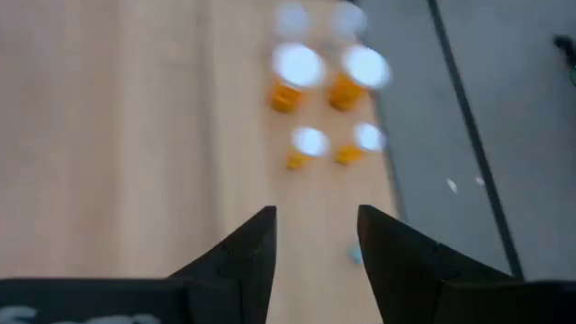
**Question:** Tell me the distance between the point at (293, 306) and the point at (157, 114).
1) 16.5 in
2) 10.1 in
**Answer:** 2) 10.1 in

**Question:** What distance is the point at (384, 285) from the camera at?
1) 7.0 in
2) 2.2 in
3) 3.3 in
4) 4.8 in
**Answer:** 3) 3.3 in

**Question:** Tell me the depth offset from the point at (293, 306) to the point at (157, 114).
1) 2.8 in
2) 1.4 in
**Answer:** 1) 2.8 in

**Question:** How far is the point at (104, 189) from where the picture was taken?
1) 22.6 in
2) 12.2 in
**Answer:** 2) 12.2 in

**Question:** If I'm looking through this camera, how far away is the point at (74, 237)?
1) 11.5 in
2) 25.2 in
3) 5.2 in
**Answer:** 1) 11.5 in

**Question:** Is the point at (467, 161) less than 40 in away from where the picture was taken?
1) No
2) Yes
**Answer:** 1) No

